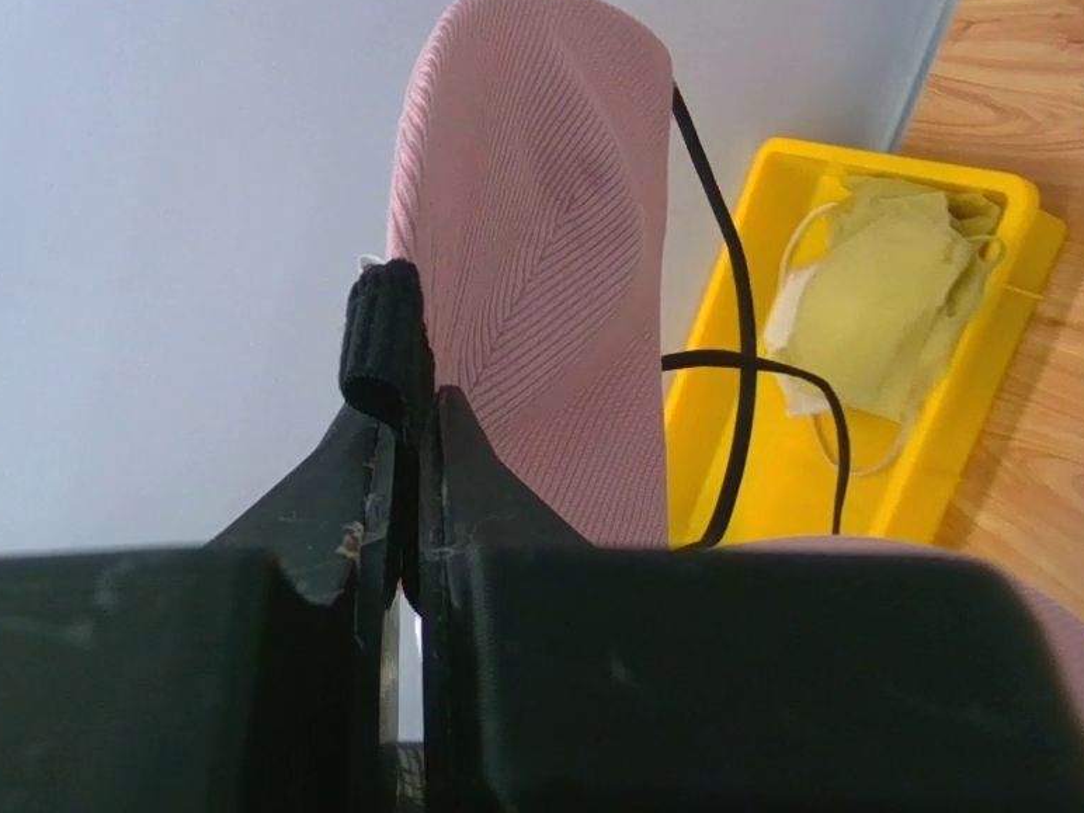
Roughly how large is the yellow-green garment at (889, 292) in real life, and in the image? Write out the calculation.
Actual size ≈ 14.9 cm
Edge pixels: (847, 404), (929, 189)
Apparent size = √((929 - 847)² + (404 - 189)²) = 230 px
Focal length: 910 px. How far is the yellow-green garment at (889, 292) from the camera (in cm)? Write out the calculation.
Depth = focal length × actual size / apparent size = 910 × 14.9 / 230 = 59.0 cm
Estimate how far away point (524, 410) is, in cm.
16.5
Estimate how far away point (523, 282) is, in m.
0.169
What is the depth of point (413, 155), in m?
0.154
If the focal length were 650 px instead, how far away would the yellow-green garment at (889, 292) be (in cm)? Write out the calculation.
Depth = focal length × actual size / apparent size = 650 × 14.9 / 230 = 42.1 cm
